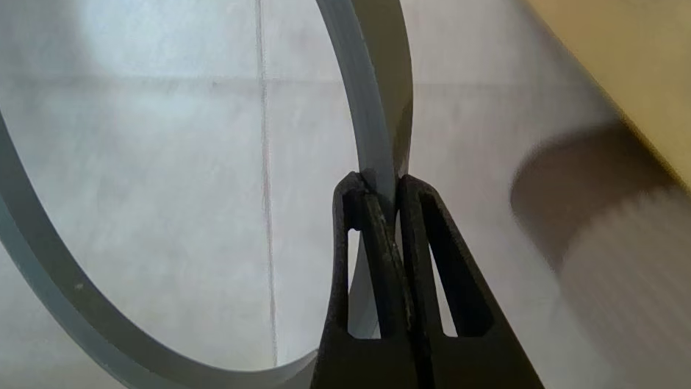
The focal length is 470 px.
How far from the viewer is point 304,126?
37.4cm

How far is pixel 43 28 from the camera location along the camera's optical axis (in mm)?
314

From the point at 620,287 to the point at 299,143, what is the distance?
0.816ft

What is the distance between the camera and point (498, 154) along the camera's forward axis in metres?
0.41

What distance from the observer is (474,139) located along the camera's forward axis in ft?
1.32

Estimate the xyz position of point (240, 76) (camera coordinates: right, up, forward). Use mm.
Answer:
(-75, 84, 346)

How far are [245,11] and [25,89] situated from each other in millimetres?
165

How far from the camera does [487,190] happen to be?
435 millimetres

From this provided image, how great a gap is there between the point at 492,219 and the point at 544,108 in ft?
0.38

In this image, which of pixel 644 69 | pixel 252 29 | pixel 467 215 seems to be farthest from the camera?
pixel 467 215

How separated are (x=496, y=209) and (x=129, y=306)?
0.36m

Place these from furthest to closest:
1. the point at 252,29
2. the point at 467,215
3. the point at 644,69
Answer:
the point at 467,215, the point at 252,29, the point at 644,69

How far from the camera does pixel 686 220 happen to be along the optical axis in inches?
10.95

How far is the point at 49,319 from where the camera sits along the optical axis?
1.443 ft

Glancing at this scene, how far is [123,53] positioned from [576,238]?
33.8cm

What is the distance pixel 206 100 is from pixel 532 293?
0.40 metres

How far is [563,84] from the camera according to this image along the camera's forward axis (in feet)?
1.26

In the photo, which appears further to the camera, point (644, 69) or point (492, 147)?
point (492, 147)

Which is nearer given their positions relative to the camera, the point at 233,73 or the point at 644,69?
the point at 644,69

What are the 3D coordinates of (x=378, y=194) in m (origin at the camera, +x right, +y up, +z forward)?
(0.010, 0.000, 0.133)

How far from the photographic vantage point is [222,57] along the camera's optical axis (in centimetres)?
33.7

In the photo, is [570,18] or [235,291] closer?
[570,18]

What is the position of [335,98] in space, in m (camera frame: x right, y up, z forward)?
(-0.007, 0.073, 0.366)
